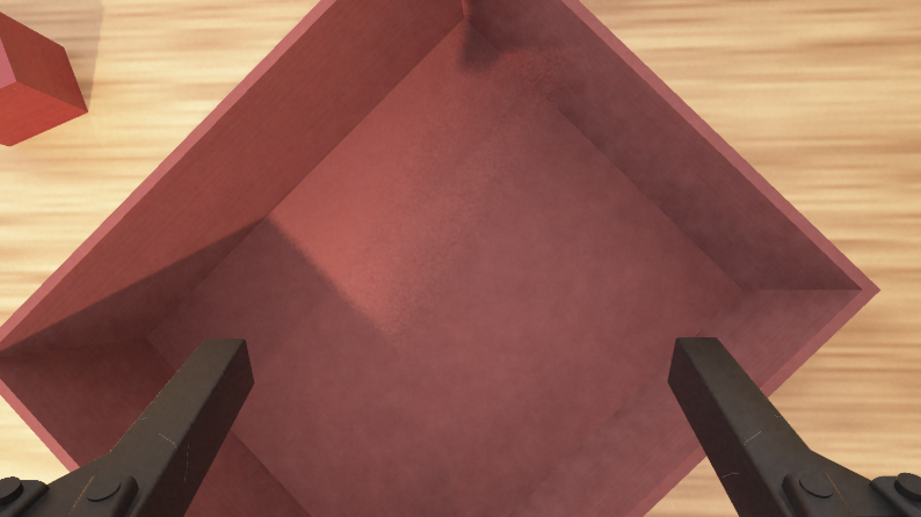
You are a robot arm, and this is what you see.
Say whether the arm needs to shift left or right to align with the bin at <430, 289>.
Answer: Left.
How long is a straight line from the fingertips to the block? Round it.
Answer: About 0.20 metres.
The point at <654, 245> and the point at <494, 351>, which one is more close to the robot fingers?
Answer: The point at <494, 351>.
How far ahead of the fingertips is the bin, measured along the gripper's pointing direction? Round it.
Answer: About 0.09 metres.
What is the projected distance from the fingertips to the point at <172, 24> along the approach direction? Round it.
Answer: About 0.15 metres.
